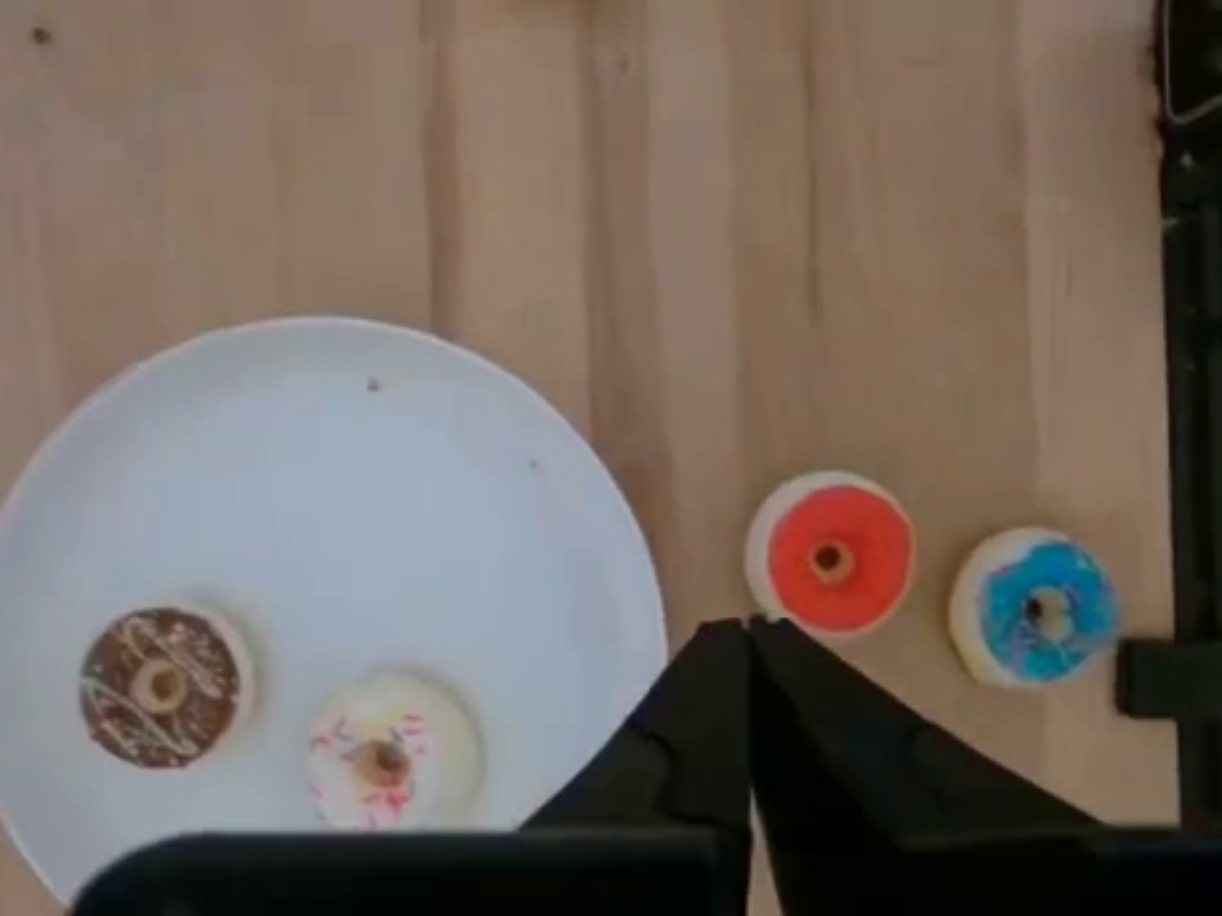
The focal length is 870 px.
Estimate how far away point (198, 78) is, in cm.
26.4
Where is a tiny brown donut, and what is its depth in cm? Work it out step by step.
Position in the image: (166, 669)
Opposite edges: (81, 687), (248, 687)
Size in pixels = 248 - 81 = 167 px
Actual size ≈ 4.9 cm
Distance from the camera = focal length * actual size / size in pixels = 870 * 4.9 / 167 = 25.5 cm
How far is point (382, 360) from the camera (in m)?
0.254
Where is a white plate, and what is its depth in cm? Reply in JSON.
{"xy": [315, 477], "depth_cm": 25.6}
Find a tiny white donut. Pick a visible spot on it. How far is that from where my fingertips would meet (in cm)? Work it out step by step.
Where the fingertips would meet: pixel (736, 638), depth ≈ 11.0 cm
Tiny white donut: pixel (392, 741), depth ≈ 25.2 cm
Forward = object depth - fingertip depth = 25.2 - 11.0 = 14.2 cm
Right of the fingertips ≈ -8.8 cm
Down from the fingertips ≈ 5.5 cm
Distance = sqrt(forward^2 + right^2 + down^2) = sqrt(14.2^2 + (-8.8)^2 + 5.5^2) = 17.6 cm
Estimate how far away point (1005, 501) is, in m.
0.280
